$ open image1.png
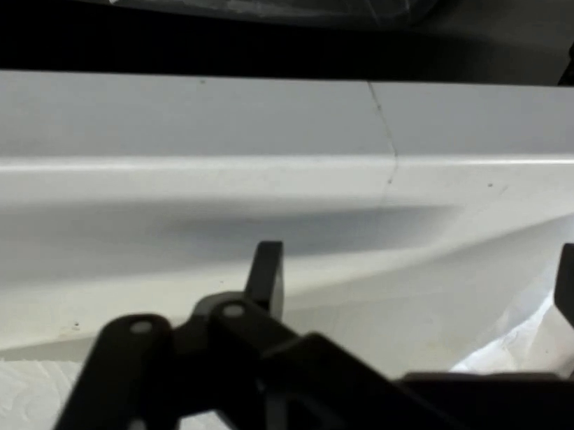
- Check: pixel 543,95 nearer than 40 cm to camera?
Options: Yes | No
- Yes
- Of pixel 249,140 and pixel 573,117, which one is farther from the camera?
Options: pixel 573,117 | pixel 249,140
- pixel 573,117
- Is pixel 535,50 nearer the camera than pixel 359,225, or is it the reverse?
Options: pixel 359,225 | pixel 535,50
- pixel 359,225
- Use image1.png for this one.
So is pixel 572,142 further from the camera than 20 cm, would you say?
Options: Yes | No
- No
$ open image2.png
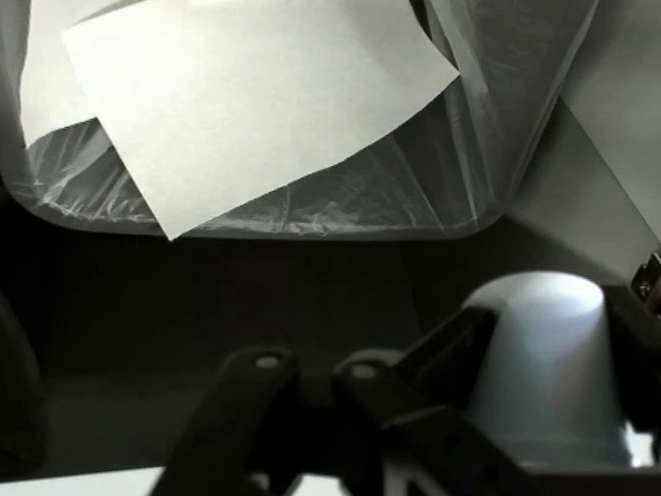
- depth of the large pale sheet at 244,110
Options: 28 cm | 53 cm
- 53 cm
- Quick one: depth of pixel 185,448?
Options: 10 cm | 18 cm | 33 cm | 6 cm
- 10 cm
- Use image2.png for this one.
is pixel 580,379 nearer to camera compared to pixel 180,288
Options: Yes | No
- Yes
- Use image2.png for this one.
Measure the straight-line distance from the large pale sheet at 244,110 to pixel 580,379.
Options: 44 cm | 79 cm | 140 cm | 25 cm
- 44 cm
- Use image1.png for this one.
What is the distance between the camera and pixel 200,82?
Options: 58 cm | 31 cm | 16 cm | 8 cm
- 16 cm
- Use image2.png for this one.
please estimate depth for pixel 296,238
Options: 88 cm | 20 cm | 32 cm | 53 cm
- 53 cm
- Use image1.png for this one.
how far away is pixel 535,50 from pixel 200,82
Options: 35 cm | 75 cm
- 35 cm
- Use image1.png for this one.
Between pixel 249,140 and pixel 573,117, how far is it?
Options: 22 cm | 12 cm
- 12 cm
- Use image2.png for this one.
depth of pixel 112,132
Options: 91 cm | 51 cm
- 51 cm
